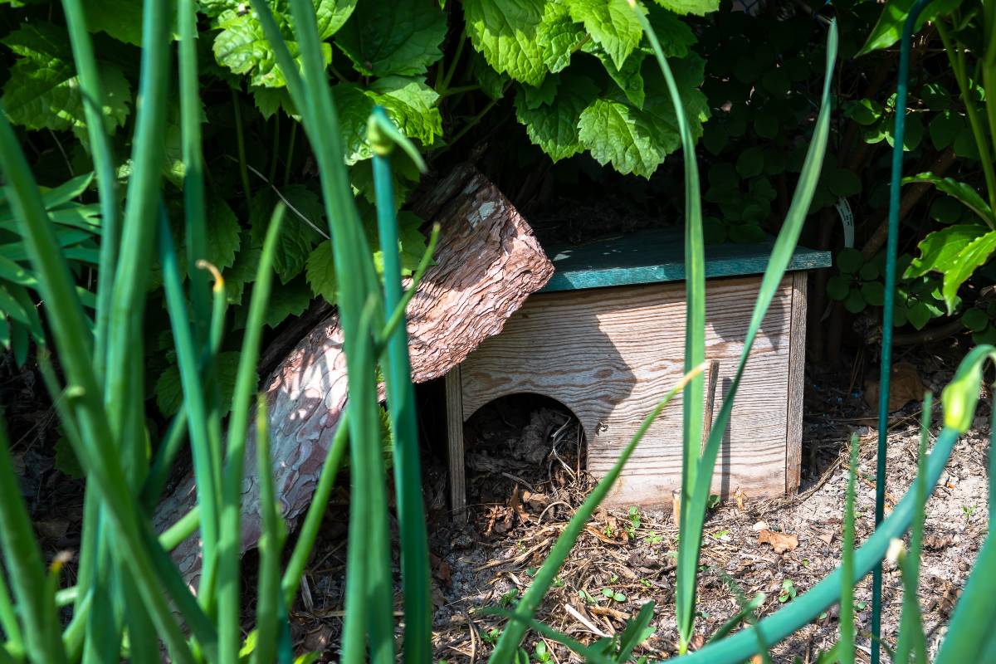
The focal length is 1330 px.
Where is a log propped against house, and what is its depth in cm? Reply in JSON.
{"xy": [436, 344], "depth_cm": 119.0}
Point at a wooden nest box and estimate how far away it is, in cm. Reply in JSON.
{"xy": [643, 358], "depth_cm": 132.3}
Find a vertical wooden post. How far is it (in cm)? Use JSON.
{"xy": [795, 383], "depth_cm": 136.5}
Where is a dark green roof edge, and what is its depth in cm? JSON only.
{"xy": [661, 261], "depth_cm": 131.2}
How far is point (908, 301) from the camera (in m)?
1.476
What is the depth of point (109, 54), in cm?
107.4
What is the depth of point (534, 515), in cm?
136.1
